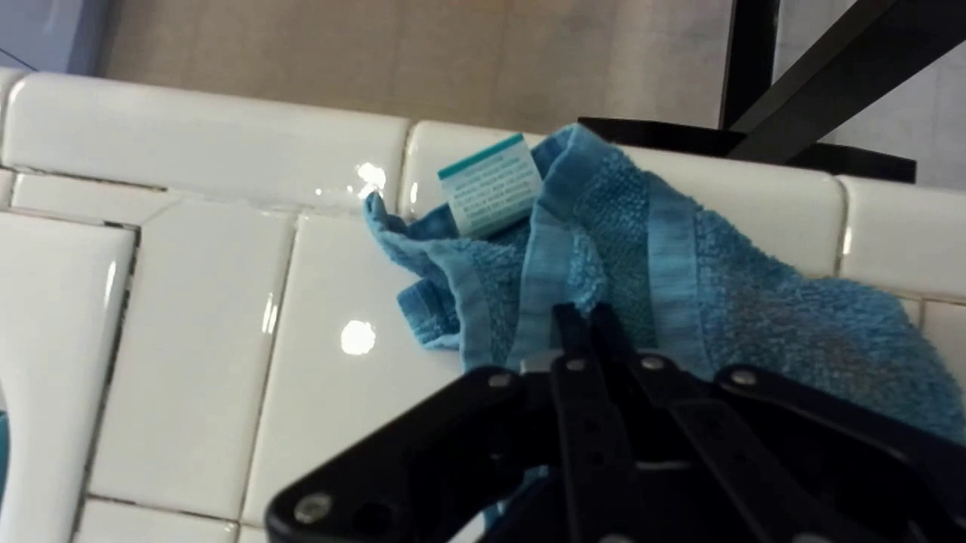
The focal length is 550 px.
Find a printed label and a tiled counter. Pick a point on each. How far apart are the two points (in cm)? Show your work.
Printed label: pixel (490, 184), depth ≈ 17.9 cm
Tiled counter: pixel (189, 354), depth ≈ 20.0 cm
Offset across the image ≈ 12.3 cm
Depth offset = 20.0 - 17.9 = 2.1 cm
Distance = sqrt(offset across the image^2 + depth offset^2) = sqrt(12.3^2 + 2.1^2) = 12.5 cm
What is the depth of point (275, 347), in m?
0.198
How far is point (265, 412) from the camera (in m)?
0.195
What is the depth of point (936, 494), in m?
0.089
